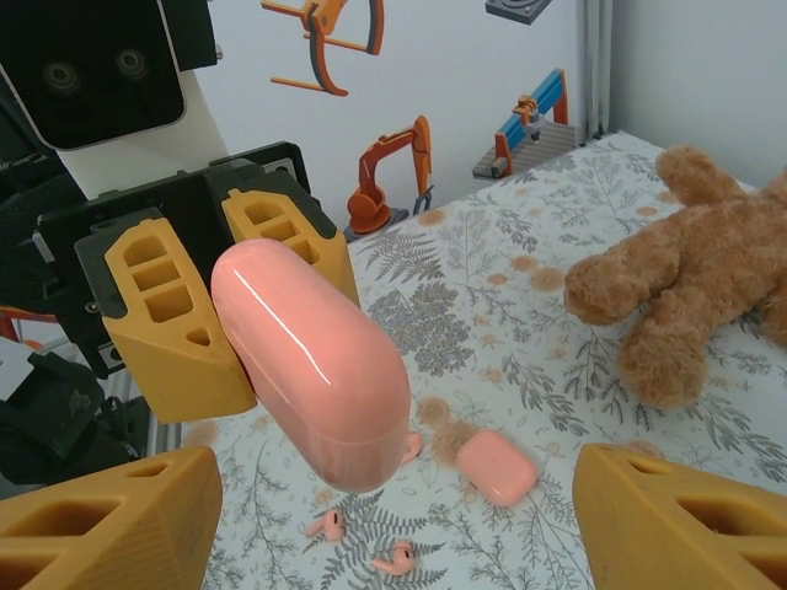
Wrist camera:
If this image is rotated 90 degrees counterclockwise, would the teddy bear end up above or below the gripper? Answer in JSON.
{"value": "above"}
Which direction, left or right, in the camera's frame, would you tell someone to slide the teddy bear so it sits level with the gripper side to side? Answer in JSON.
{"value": "left"}
